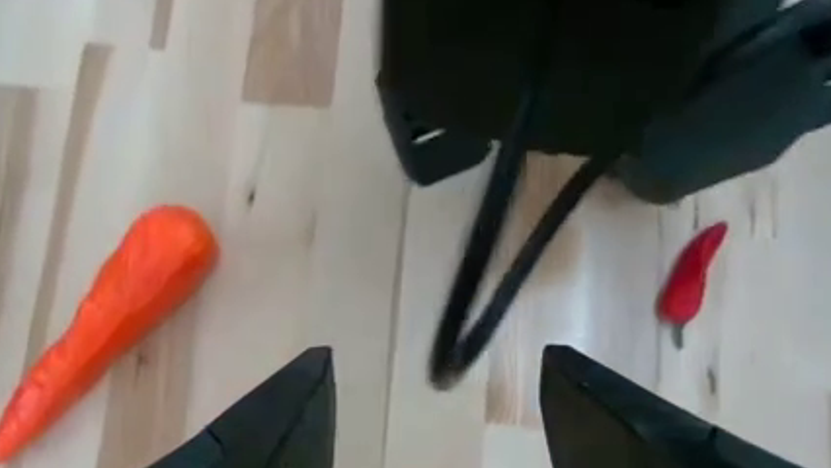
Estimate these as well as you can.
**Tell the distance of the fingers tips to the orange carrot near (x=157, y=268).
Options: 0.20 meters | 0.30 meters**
0.20 meters

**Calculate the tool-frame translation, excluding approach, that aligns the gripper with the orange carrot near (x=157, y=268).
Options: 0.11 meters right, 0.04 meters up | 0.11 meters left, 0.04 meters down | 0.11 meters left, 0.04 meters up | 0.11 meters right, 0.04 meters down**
0.11 meters left, 0.04 meters down

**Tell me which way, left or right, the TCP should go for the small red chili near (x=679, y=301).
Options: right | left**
right

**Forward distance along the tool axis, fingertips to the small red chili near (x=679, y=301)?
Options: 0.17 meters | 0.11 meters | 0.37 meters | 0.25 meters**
0.17 meters

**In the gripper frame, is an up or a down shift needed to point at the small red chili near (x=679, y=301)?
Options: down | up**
down

